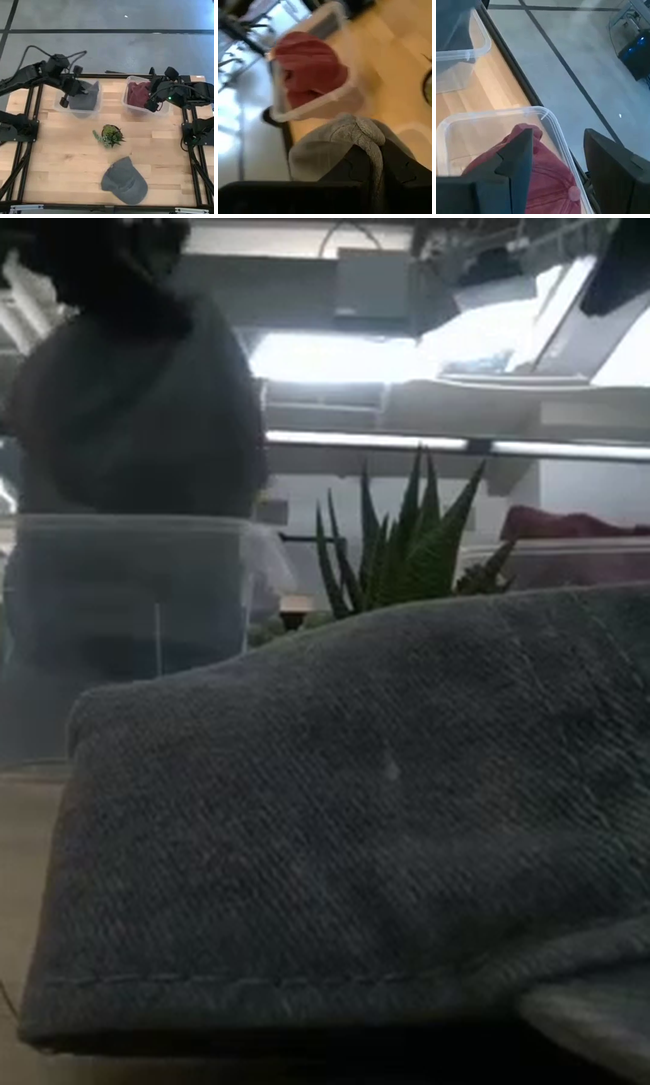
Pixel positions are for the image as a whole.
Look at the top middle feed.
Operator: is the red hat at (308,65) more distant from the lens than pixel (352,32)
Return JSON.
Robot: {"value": false}
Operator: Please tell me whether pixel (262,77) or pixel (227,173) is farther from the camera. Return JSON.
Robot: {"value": "pixel (262,77)"}
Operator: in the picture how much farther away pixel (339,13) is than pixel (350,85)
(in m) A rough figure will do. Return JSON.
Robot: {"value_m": 0.1}
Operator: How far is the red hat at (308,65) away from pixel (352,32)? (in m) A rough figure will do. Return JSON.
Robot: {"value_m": 0.3}
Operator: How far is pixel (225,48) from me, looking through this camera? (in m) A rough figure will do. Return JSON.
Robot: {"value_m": 3.2}
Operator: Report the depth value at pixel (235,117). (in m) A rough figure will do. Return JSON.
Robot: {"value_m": 2.5}
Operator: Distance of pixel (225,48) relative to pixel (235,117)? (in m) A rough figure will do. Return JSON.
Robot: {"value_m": 1.4}
